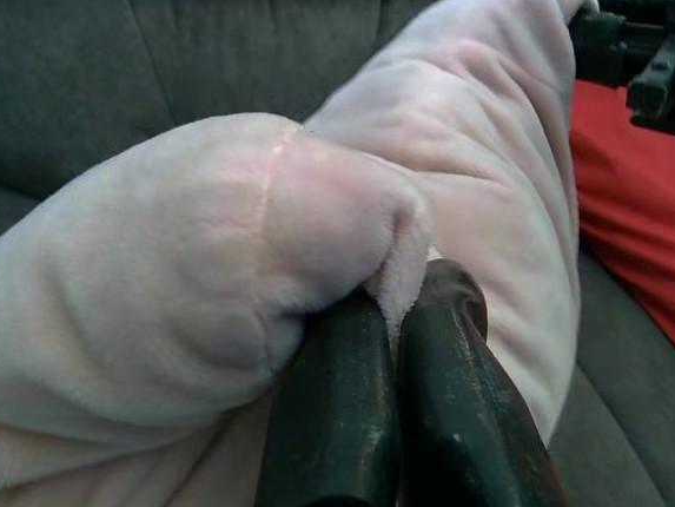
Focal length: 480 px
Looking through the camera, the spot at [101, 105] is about 19.4 inches away.
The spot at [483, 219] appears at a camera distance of 5.5 inches.
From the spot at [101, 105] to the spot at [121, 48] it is 2.4 inches.
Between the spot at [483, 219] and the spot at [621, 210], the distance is 24.1 inches.
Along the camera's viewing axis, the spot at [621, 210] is 25.3 inches out.
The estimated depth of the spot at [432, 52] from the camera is 8.1 inches.
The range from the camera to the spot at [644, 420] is 21.2 inches.
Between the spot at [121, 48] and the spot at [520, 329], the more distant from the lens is the spot at [121, 48].
